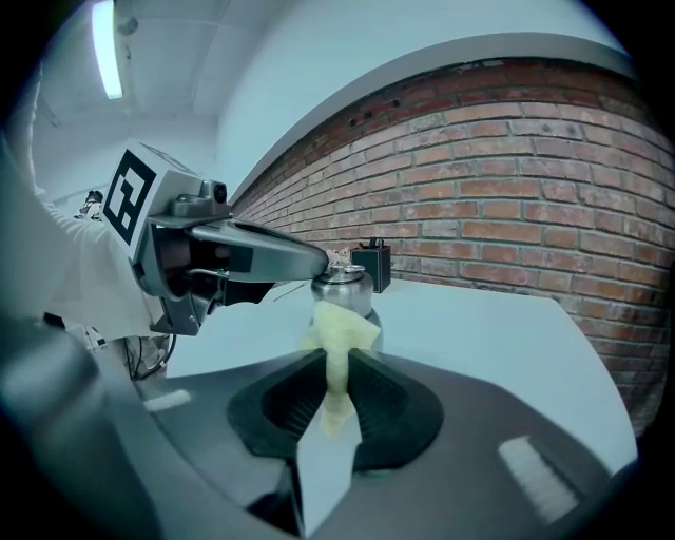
which is nearer, the point at (263,310) or the cloth located at (338,339)
cloth located at (338,339)
Which is nearer to us in this shot, the point at (308,148) or the container located at (348,288)?
container located at (348,288)
camera to the point at (408,307) distance pls
In centimetres, please. Digits only.
34.0
Which one's nearer, the point at (251,272) or the point at (431,326)?
point at (251,272)
Which is closer to the camera if you compare the point at (339,127) and the point at (367,389)?
point at (367,389)
Please estimate how far the container located at (348,288) lies from the cloth located at (338,339). In centimetres, please. Digits only.
3.9
Now find how far the point at (263,310) is from the point at (431,326). In centimetres, please. Digits only.
38.0
